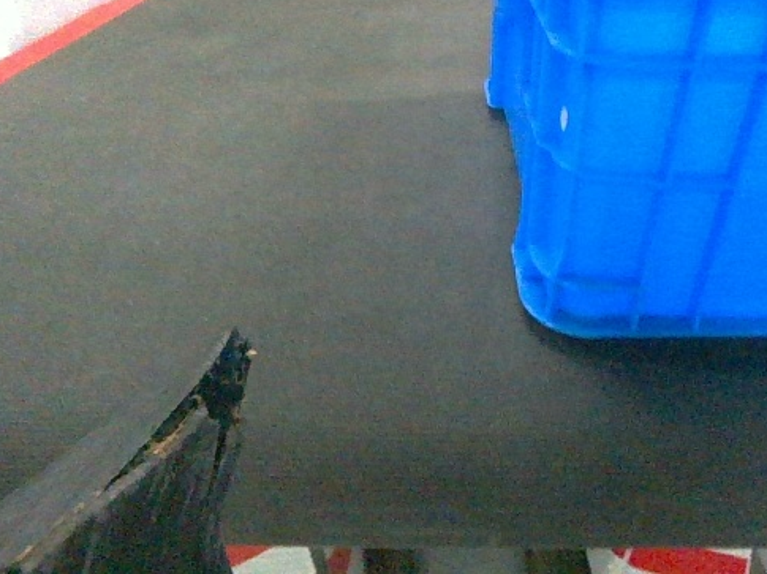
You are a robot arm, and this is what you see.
Is the blue crate near (721, 76) sitting left or right of the fingertips? Tell me briefly. Right, that's it.
Suppose you drive the end effector forward by 300 millimeters. Would you still come up short of the blue crate near (721, 76)? Write 1 for yes and 0 for no. 0
